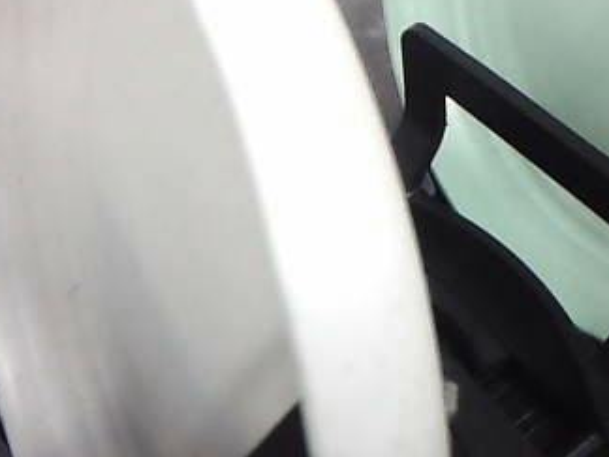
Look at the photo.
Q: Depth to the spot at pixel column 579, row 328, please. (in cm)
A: The camera is 22.7 centimetres from the spot at pixel column 579, row 328.
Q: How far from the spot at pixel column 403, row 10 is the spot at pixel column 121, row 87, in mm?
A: It's about 120 millimetres.
